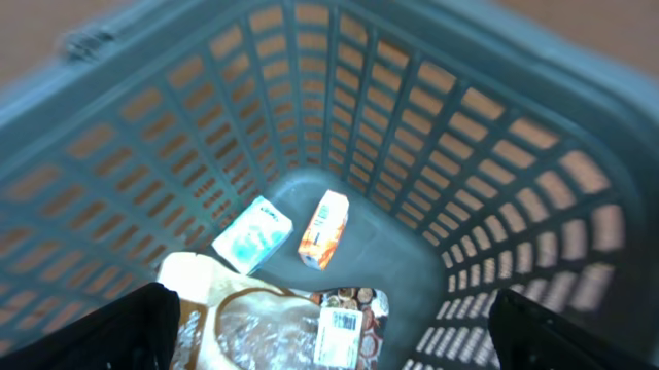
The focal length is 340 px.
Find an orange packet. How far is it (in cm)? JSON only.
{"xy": [323, 232], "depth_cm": 33.4}
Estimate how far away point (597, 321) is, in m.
0.145
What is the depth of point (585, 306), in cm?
15.8
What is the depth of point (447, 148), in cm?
25.9
